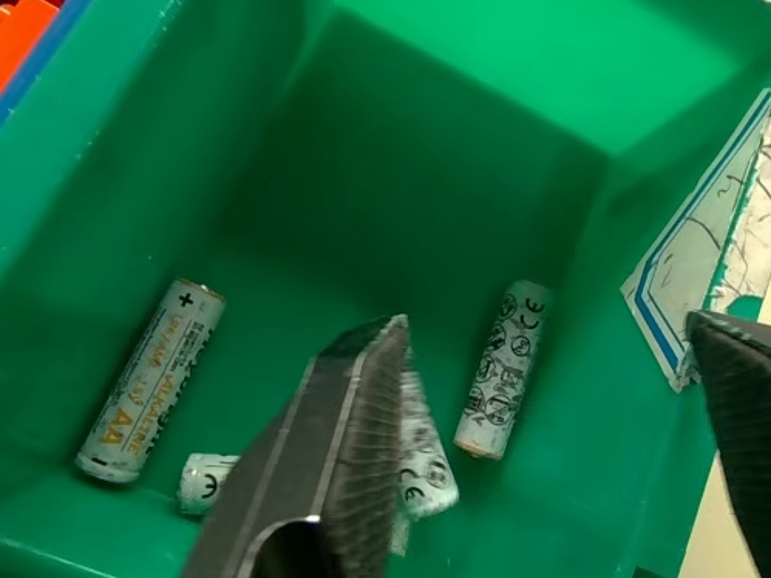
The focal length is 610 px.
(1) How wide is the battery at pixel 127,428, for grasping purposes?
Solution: 1.4 cm wide.
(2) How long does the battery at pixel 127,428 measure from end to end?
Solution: I'd put the battery at pixel 127,428 at 5.2 cm.
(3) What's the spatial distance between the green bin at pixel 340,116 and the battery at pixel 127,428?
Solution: Looks like 10.8 cm.
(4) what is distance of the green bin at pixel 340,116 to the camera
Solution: The camera is 19.3 cm from the green bin at pixel 340,116.
